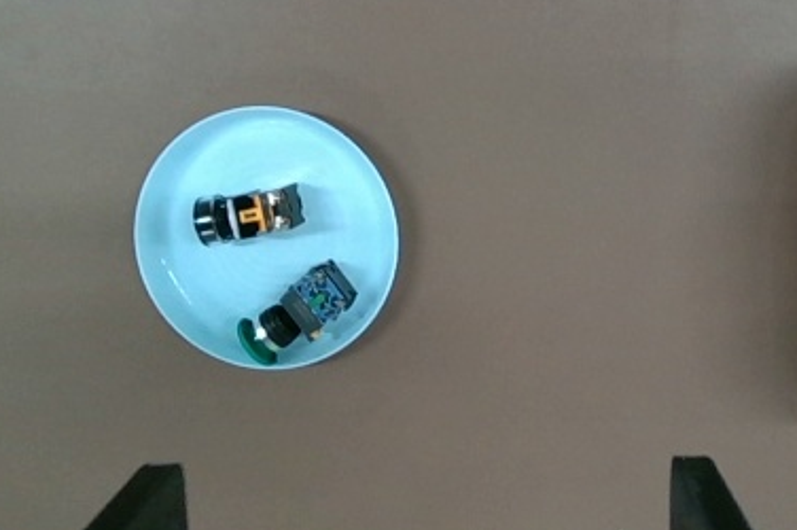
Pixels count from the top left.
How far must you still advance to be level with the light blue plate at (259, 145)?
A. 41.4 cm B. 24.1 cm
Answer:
A.
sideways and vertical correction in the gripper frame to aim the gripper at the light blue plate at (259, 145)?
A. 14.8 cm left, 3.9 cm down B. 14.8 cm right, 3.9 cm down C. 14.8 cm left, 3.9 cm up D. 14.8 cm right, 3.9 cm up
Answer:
C.
